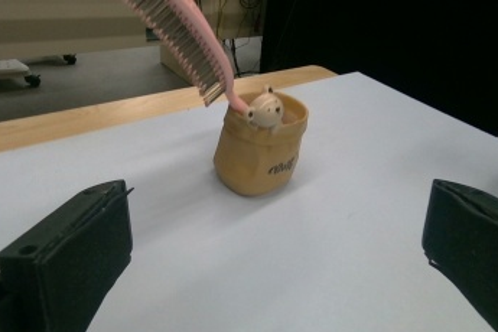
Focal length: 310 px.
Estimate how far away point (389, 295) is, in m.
0.241
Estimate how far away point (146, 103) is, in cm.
45.8
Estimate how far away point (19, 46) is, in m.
1.132
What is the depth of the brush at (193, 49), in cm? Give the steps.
Actual span: about 2.9 cm
Edge pixels: (179, 61), (213, 35)
Span in pixels = sqrt((213 - 179)^2 + (61 - 35)^2) = 43 px
Distance from the camera = focal length * actual span / span in pixels = 310 * 2.9 / 43 = 20.9 cm
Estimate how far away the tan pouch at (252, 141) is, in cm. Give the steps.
Actual span: about 7.4 cm
Edge pixels: (221, 133), (298, 153)
Span in pixels = sqrt((298 - 221)^2 + (153 - 133)^2) = 80 px
Distance from the camera = focal length * actual span / span in pixels = 310 * 7.4 / 80 = 28.7 cm
